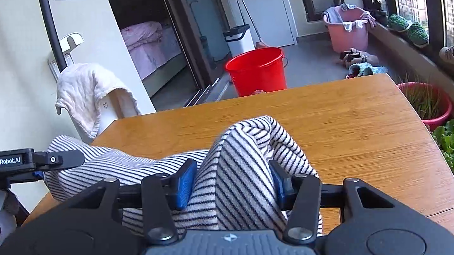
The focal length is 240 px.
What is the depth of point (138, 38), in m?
1.879
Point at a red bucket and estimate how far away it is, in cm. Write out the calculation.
Position in the image: (255, 71)
Opposite edges: (230, 75), (283, 67)
Size in pixels = sqrt((283 - 230)^2 + (75 - 67)^2) = 54 px
Real size: about 29.2 cm
Depth = focal length * real size / size in pixels = 240 * 29.2 / 54 = 129.8 cm
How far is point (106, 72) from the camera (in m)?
0.525
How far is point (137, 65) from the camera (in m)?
1.889
